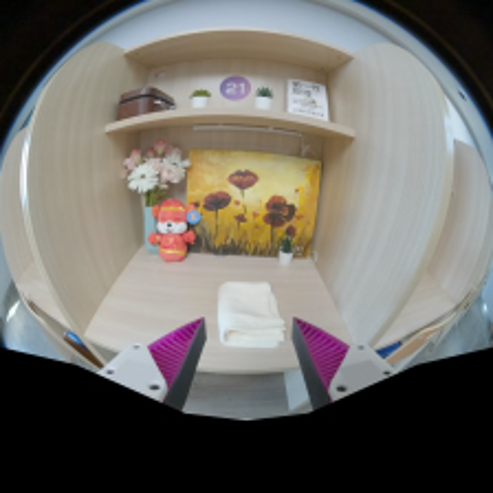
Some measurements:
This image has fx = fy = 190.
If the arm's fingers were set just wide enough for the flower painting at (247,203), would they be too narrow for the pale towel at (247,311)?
no

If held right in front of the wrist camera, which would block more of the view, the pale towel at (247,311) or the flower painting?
the flower painting

